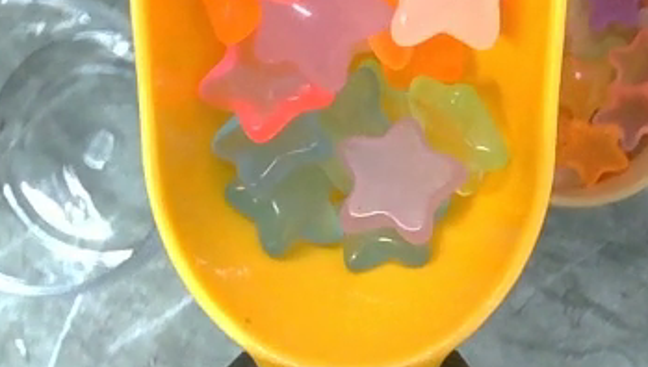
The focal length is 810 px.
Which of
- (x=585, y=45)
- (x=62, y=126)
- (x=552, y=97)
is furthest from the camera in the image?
(x=62, y=126)

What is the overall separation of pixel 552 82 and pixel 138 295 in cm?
20.4

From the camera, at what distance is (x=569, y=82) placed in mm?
255

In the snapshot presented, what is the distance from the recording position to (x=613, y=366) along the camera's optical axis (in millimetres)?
273

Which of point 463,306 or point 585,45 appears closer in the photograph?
point 463,306

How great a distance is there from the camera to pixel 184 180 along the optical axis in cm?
12.0

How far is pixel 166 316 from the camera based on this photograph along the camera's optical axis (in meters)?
0.283

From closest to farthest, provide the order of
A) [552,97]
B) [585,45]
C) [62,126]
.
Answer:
[552,97]
[585,45]
[62,126]

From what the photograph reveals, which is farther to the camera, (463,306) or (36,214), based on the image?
(36,214)

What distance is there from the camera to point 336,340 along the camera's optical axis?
116 mm

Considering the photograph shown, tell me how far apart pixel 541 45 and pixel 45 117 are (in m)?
0.210

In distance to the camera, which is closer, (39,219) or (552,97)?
(552,97)

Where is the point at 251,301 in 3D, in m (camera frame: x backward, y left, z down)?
(-0.119, 0.011, 0.018)

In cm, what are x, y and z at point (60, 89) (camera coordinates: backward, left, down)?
(-28.1, 8.8, -3.1)

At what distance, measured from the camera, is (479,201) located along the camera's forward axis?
0.394 feet

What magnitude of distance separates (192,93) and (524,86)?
4.8 cm

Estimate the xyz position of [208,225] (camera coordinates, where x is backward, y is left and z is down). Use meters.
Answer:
(-0.122, 0.017, 0.006)

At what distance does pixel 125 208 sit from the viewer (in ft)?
0.923

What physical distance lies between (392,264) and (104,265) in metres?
0.183

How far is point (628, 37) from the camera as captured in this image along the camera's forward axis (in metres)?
0.251

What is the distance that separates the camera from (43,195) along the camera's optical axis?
0.929ft

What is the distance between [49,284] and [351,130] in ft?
0.644
